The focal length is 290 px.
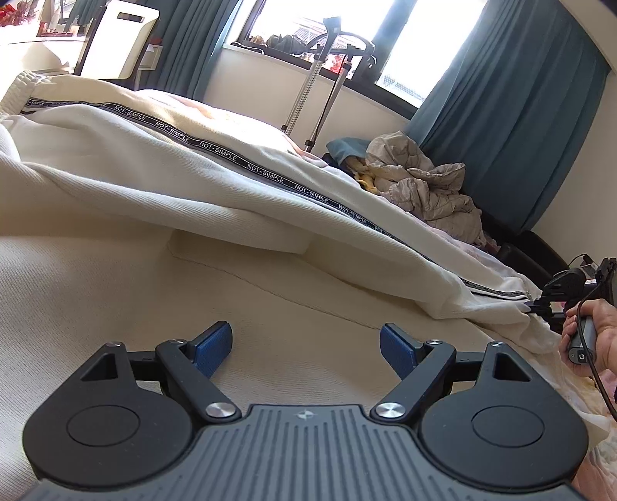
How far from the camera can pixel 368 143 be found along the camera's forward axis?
4.628 feet

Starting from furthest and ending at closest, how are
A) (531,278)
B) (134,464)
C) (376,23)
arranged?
(376,23) → (531,278) → (134,464)

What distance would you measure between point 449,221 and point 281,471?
130.3 cm

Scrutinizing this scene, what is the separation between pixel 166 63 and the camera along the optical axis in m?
1.241

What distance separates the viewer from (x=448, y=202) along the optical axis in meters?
1.162

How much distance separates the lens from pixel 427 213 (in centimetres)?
115.6

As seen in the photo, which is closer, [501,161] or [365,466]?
[365,466]

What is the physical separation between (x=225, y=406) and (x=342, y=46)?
1.417m

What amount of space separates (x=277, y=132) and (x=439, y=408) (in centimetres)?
46.0

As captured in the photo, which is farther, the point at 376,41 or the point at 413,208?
the point at 376,41

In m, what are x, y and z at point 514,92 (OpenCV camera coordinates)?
(1.267, -1.004, 1.185)

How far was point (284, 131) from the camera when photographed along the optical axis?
4.336ft

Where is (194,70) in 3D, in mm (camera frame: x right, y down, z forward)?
(-618, -1045, 1280)

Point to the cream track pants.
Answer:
[162, 170]

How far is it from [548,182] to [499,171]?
49.0 centimetres

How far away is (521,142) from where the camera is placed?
1.355m

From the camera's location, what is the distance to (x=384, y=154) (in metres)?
1.244

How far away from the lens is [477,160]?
4.798 ft
